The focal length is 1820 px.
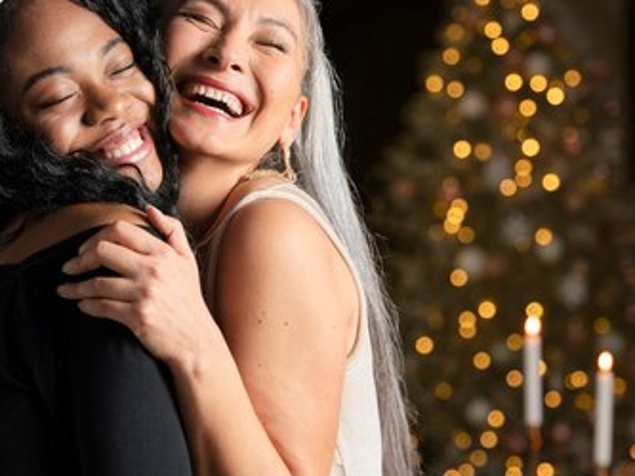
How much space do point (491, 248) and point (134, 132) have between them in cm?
569

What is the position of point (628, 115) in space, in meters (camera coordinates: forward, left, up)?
(8.51, -1.45, 0.57)

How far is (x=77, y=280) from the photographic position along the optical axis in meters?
1.67

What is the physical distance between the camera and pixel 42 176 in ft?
5.70

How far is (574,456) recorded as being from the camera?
736 centimetres

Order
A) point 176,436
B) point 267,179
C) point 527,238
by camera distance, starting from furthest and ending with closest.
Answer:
point 527,238
point 267,179
point 176,436

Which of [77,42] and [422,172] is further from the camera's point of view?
[422,172]

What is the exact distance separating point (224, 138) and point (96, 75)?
32 cm

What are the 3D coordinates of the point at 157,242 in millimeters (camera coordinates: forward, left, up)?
(1697, 149, -4)

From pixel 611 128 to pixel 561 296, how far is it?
757 mm

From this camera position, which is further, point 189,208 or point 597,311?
point 597,311

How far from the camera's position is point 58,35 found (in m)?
1.76

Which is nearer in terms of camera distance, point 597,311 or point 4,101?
point 4,101

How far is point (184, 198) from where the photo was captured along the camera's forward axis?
212 cm

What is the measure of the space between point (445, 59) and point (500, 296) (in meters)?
1.02

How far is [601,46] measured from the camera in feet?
28.2

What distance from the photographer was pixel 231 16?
82.6 inches

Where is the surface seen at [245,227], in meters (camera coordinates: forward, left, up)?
(1.90, 0.08, 0.01)

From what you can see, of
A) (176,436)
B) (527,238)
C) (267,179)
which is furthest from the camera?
(527,238)

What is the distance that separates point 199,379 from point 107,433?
11cm

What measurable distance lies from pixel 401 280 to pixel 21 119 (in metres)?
5.87

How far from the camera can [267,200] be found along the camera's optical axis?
1.93 meters

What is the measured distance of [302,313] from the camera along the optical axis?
6.10ft
